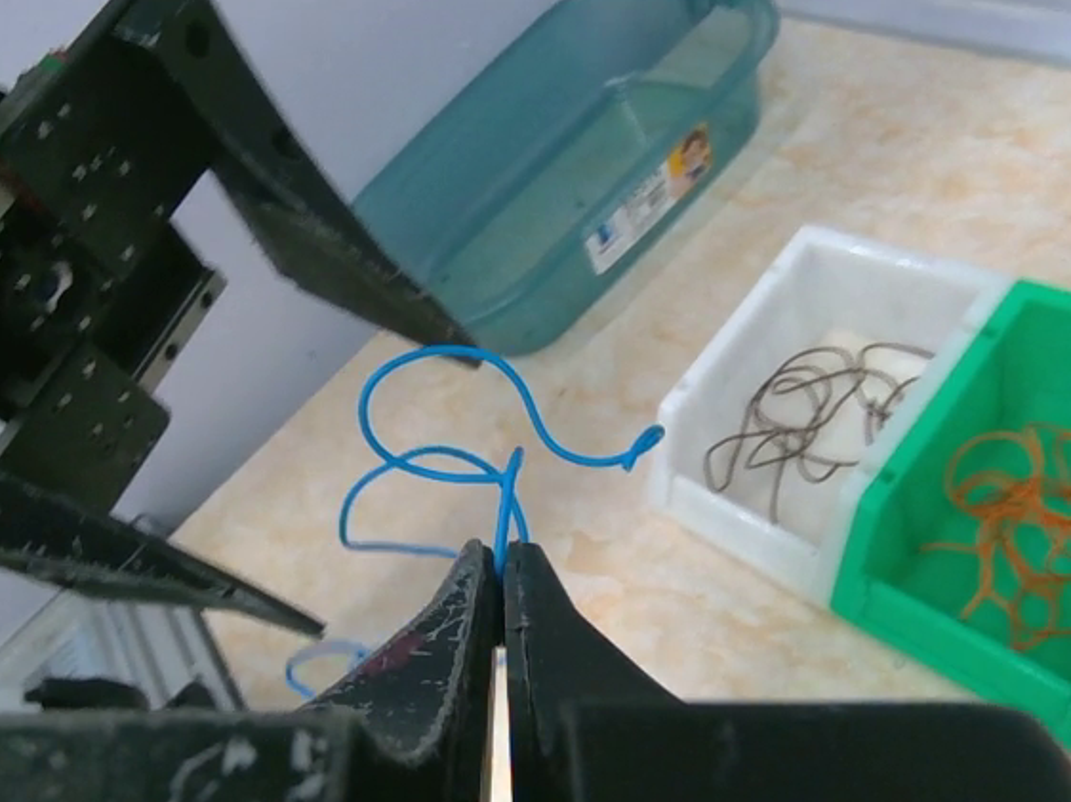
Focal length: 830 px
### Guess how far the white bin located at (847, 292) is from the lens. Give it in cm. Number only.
48.4

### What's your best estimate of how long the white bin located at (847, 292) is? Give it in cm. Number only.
18.5

